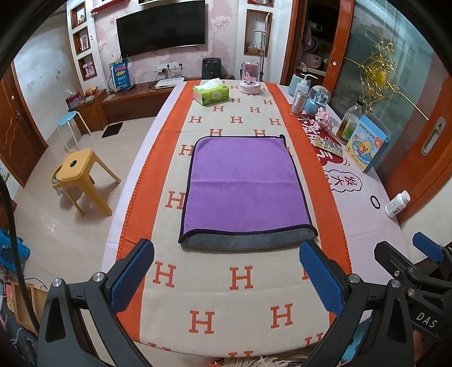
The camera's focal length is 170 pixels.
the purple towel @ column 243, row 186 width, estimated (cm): 29.8
